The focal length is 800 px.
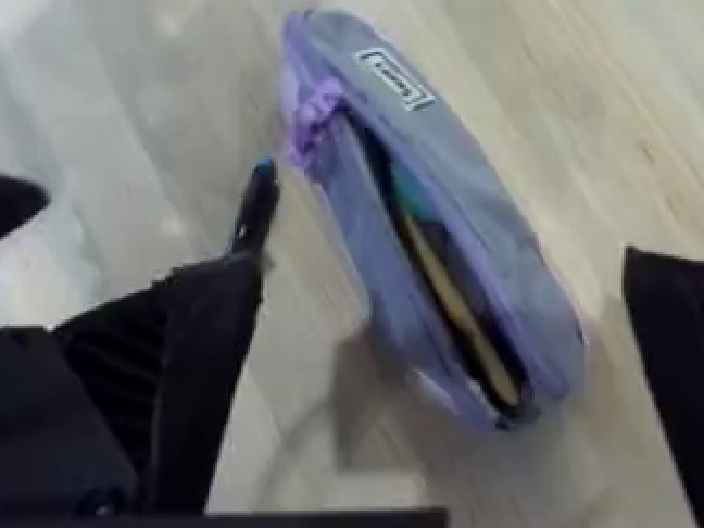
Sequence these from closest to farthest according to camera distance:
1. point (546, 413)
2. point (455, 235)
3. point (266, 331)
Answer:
1. point (455, 235)
2. point (546, 413)
3. point (266, 331)

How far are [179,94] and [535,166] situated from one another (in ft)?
0.659

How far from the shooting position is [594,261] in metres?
0.403

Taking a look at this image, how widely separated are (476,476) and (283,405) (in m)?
0.106

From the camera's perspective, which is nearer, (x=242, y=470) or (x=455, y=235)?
(x=455, y=235)

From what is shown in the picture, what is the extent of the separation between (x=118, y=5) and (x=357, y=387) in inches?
10.05

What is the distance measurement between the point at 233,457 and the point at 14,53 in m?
0.260

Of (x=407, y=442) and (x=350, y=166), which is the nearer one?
(x=350, y=166)

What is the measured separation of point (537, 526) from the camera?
0.397 metres

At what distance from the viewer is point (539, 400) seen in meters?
0.364

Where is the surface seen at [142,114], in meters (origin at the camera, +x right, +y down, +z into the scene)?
(-0.116, -0.084, 0.452)

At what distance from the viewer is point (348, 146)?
0.334m

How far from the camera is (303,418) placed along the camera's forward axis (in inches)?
16.61

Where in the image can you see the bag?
(431,224)

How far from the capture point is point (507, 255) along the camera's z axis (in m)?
0.315

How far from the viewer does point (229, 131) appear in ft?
1.452

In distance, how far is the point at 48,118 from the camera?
0.461m

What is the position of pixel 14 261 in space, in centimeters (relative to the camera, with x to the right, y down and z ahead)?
(-18.3, -0.2, 45.6)
